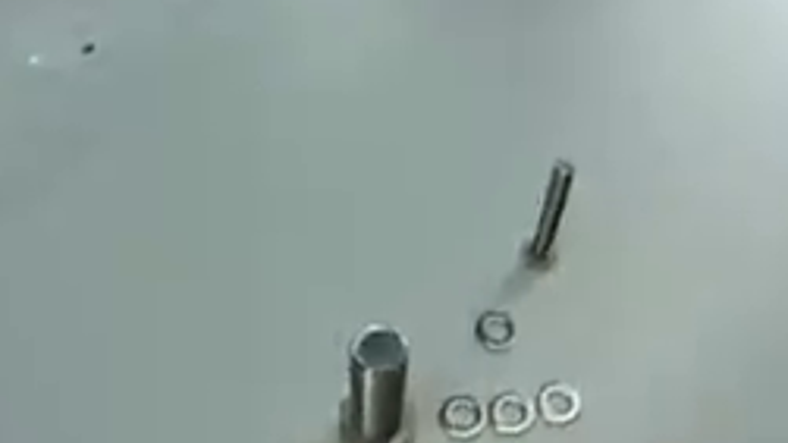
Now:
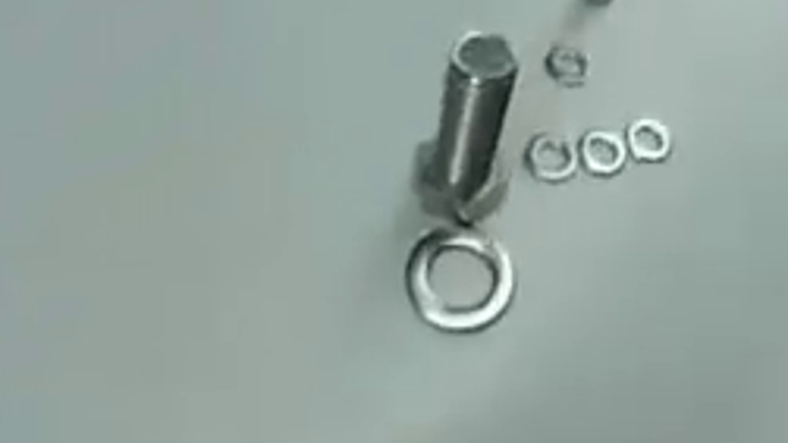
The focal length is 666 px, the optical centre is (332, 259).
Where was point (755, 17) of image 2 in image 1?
[697, 272]
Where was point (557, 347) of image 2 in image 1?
out of view
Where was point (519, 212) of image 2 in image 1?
out of view
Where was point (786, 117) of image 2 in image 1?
[708, 375]
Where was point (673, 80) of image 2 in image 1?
[598, 342]
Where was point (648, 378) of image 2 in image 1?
out of view
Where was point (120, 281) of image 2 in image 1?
out of view
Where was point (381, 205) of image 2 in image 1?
out of view
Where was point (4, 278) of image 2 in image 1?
out of view
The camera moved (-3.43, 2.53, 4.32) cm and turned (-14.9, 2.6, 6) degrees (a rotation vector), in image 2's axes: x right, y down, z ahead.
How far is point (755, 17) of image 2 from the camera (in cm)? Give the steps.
Same point in image 1: (697, 272)
Lens distortion: too large to triangulate
Estimated depth ≈ 25.6 cm
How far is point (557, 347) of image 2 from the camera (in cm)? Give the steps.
Same point in image 1: out of view, so can't triangulate
Estimated depth ≈ 20.2 cm
